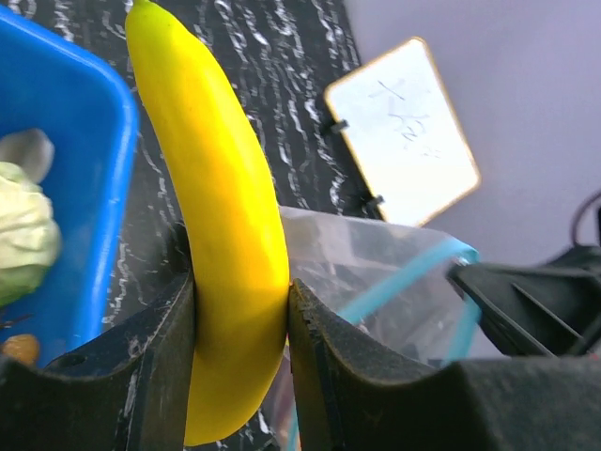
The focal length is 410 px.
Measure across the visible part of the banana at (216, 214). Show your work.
Physical size ≈ 12.8 cm
Endpoints: (190, 32), (246, 421)
Size in pixels = sqrt((246 - 190)^2 + (421 - 32)^2) = 393 px
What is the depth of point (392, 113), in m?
0.70
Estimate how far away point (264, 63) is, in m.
0.62
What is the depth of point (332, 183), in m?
0.68
